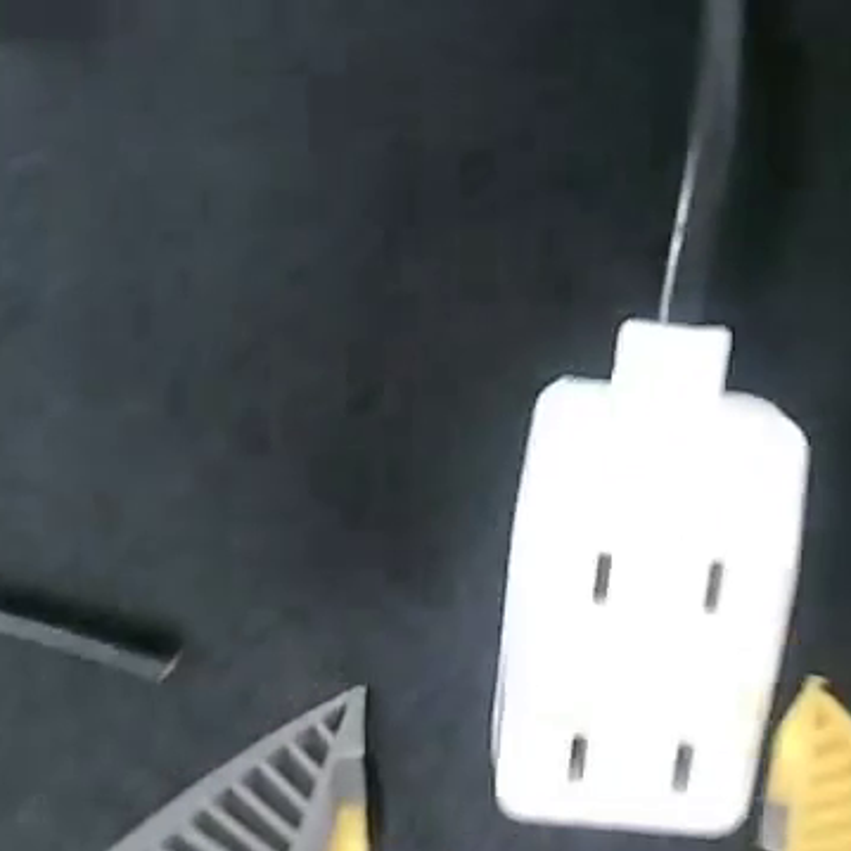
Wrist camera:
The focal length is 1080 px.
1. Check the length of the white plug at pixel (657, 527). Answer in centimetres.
5.6
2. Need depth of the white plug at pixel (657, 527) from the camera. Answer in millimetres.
114
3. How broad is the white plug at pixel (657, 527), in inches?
1.2
